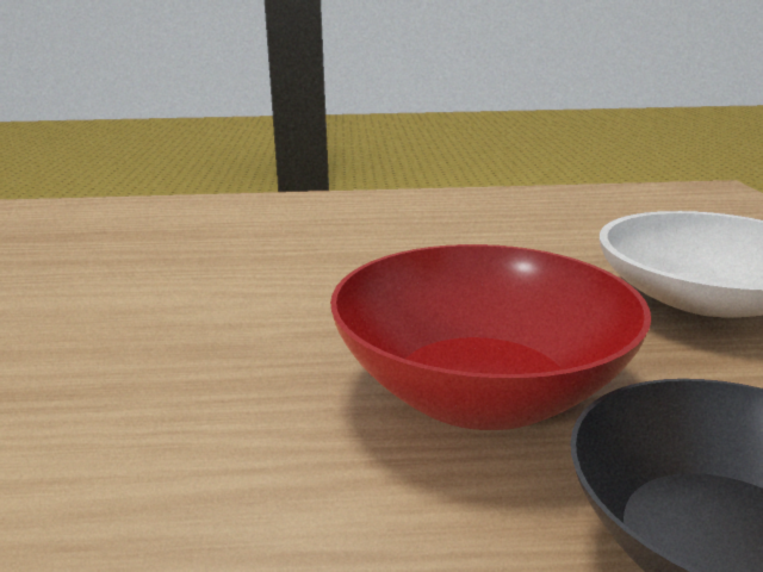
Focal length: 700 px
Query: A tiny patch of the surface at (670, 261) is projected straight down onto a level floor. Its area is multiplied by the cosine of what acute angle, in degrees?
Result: Roughly 31 degrees
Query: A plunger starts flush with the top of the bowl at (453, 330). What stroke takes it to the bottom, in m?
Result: Roughly 0.040m
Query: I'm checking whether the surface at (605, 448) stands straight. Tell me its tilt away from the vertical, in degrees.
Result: Roughly 34 degrees
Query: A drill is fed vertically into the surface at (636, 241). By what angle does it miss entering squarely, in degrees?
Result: Roughly 47 degrees
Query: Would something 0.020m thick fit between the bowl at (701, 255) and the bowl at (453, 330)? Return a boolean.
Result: True
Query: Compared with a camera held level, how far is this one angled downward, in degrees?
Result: Roughly 23 degrees
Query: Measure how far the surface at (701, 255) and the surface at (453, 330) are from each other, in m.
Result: Roughly 0.187m
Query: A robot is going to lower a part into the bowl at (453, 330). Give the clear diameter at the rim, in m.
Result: Roughly 0.131m
